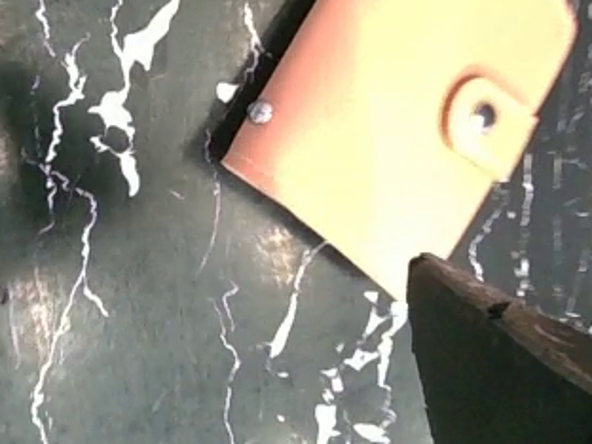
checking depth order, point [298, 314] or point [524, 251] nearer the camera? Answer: point [298, 314]
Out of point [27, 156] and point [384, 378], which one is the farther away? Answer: point [384, 378]
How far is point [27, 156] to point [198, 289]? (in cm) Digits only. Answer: 6
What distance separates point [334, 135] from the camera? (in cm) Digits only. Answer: 19
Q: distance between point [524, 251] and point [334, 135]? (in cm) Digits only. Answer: 11
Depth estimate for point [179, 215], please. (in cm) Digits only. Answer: 19
